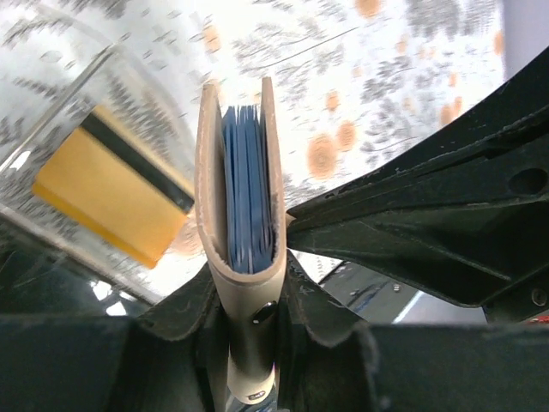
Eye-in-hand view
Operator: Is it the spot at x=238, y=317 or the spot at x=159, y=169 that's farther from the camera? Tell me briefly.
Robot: That's the spot at x=159, y=169.
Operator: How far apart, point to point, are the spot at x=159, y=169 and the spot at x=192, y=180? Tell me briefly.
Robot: 28 millimetres or so.
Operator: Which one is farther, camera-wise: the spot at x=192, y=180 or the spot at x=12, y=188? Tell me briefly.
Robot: It's the spot at x=192, y=180.
